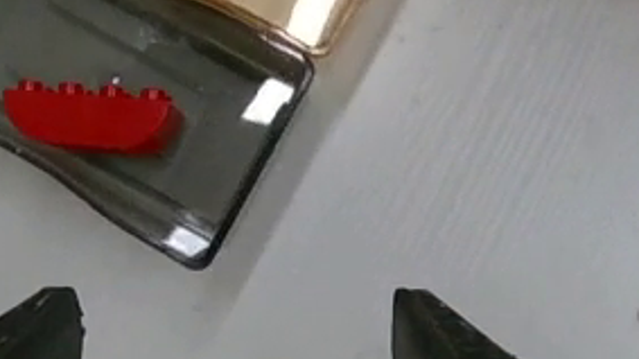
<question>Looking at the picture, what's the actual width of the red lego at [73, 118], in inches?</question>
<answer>Approximately 0.9 inches.</answer>
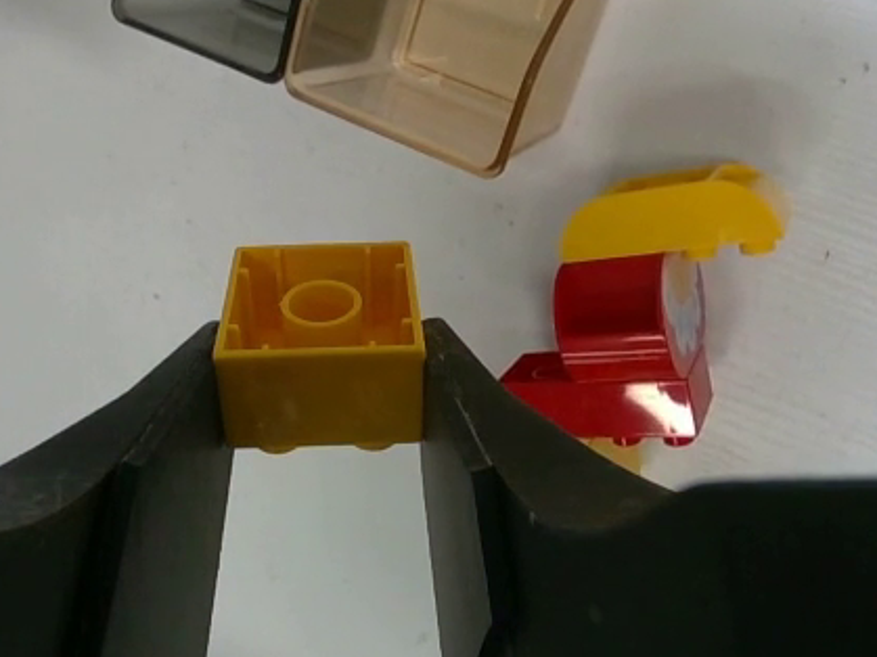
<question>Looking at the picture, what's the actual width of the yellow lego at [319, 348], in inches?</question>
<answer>Approximately 1.3 inches.</answer>
